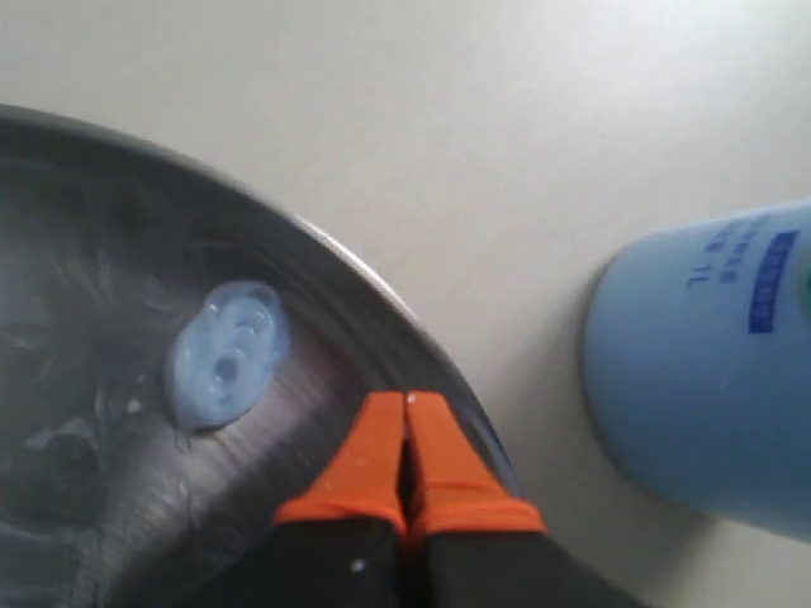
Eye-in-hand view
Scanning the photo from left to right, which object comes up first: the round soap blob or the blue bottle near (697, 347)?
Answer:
The round soap blob
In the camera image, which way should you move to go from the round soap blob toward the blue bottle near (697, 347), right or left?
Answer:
Right
